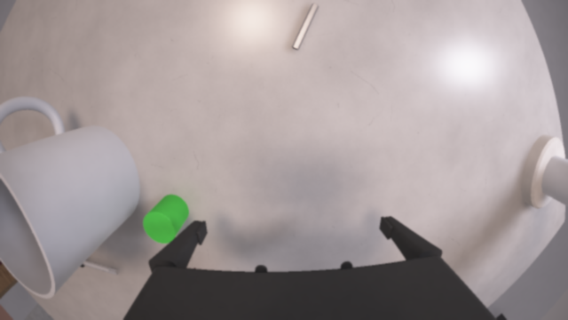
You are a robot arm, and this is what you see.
- range the point at column 327, row 227 to the point at column 383, row 252 (centimetres): 6.4
- which nearer the mug at column 60, row 198 or the cylinder at column 166, row 219: mug
- shallower of the point at column 383, row 252 and the point at column 212, row 151: point at column 212, row 151
- the point at column 279, row 149 observed depth (centimetres): 17.6
- the point at column 301, row 111 z-depth (centimetres): 16.9
- estimated depth of the point at column 327, row 227 (centimetres): 19.4
- depth at the point at column 423, row 108 (centimetres): 16.9
